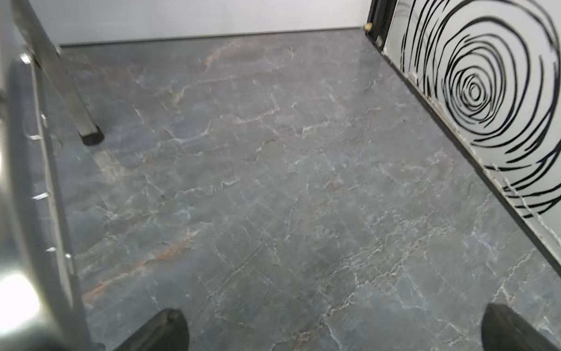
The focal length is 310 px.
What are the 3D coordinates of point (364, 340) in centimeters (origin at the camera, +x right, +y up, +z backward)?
(5.6, -9.9, -20.3)

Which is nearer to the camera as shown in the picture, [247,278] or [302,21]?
[247,278]

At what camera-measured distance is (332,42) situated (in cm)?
41.8

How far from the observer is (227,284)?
0.739 ft

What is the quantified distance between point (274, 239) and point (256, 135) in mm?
106

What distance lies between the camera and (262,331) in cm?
20.8

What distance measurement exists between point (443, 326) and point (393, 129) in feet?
0.601

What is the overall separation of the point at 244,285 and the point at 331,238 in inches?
2.73

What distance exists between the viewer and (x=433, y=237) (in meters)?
0.243

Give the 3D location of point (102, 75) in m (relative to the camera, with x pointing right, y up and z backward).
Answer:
(-0.184, 0.101, -0.356)

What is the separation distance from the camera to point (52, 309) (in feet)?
0.281

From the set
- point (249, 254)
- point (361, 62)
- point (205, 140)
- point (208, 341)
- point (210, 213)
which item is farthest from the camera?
point (361, 62)

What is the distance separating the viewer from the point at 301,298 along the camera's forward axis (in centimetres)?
21.8

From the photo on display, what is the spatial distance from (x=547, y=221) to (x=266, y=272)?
28.8 cm

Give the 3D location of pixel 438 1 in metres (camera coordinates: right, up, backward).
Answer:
(0.208, 0.216, -0.360)

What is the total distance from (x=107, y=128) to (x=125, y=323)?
0.169 meters

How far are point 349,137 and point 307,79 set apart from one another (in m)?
0.099

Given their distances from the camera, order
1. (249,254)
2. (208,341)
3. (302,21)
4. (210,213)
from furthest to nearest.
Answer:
(302,21)
(210,213)
(249,254)
(208,341)

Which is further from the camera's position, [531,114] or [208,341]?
[531,114]

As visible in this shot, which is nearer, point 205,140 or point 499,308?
point 499,308

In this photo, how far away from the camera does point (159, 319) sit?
95 millimetres

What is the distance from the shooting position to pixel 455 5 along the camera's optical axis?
335 millimetres

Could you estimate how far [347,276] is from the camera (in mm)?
225
